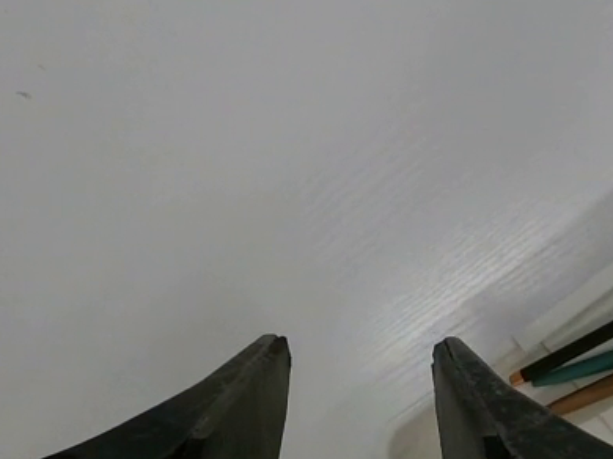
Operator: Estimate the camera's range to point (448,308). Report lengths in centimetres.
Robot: 27.0cm
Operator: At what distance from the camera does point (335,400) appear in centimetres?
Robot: 29.0cm
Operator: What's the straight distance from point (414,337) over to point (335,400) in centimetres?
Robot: 5.0cm
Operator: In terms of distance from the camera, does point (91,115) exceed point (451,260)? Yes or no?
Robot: yes
